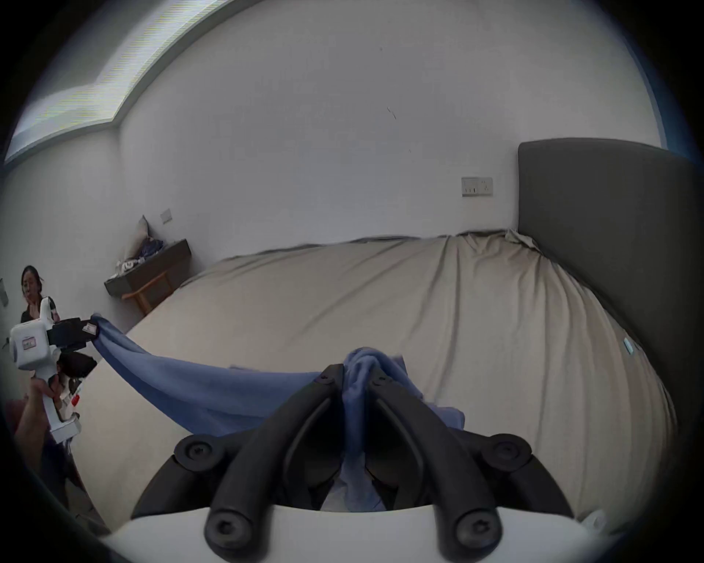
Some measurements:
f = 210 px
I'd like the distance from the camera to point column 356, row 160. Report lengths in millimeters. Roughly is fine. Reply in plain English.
Estimated at 919 mm.

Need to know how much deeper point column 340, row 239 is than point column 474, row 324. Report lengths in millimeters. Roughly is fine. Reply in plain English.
Something like 712 mm.

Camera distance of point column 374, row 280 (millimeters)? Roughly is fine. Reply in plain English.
704 mm.

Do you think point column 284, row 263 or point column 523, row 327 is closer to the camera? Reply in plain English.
Point column 523, row 327 is the nearer one.

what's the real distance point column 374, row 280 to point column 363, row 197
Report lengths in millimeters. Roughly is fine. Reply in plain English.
I get 525 mm.

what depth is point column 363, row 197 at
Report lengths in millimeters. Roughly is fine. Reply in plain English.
1009 mm from the camera.

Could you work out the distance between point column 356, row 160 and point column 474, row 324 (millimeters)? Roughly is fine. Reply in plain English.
It comes to 892 mm.

